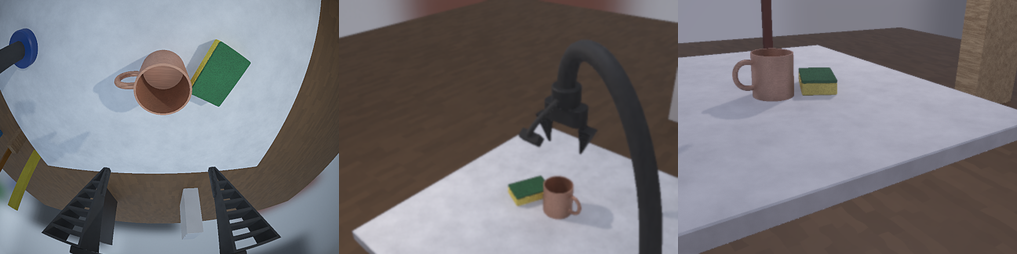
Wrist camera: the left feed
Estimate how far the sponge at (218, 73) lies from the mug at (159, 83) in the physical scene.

107 millimetres.

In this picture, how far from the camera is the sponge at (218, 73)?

231 millimetres.

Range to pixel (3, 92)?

239 millimetres.

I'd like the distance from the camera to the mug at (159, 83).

270 millimetres.

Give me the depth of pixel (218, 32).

209 millimetres.

